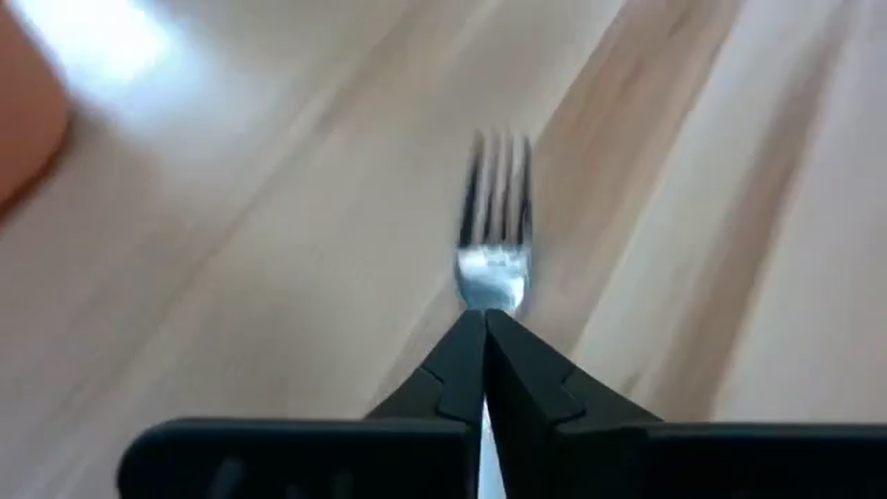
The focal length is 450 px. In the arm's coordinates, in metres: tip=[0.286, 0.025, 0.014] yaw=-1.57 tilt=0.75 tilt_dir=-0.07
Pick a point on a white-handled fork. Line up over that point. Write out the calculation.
White-handled fork: pixel (494, 272)
Spot straight below the gripper: (476, 349)
Error right in the picture ≈ 0.006 m
Error up in the picture ≈ 0.023 m
Picture right, in the arm's axes = (cos(yaw), sin(yaw)) = (cos(-1.57), sin(-1.57)) = (0.001, -1.000)
Picture up, in the arm's axes = (-sin(yaw), cos(yaw)) = (1.000, 0.001)
Move = error right × picture right + error up × picture up = 0.006 × (0.001, -1.000) + 0.023 × (1.000, 0.001) = (0.023, -0.006) m
Goal = tip + move = (0.286, 0.025) + (0.023, -0.006) = (0.309, 0.019) m
Length of the move = √(0.023² + (-0.006)²) = 0.024 m
Lined up before the move (within 0.02 m)? 0.024 ≥ 0.02, so no
